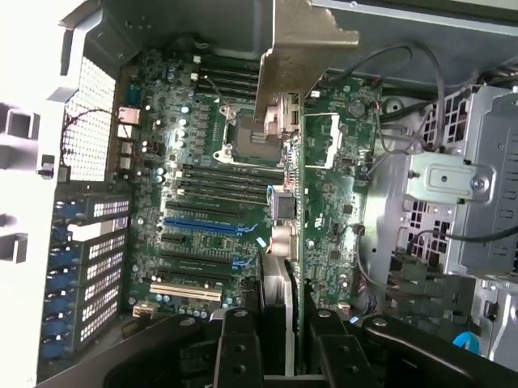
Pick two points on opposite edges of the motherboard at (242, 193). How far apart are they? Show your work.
True size ≈ 29.2 cm
Edges: (125, 180), (362, 207)
Size in pixels = √((362 - 125)² + (207 - 180)²) = 239 px
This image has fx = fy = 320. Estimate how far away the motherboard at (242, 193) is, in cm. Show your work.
Distance = focal length · true size / size in pixels = 320 · 29.2 / 239 = 39.1 cm
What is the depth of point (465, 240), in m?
0.315
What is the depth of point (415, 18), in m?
0.247
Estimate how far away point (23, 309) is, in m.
0.242
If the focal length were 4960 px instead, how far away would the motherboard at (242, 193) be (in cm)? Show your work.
Distance = focal length · true size / size in pixels = 4960 · 29.2 / 239 = 606.0 cm
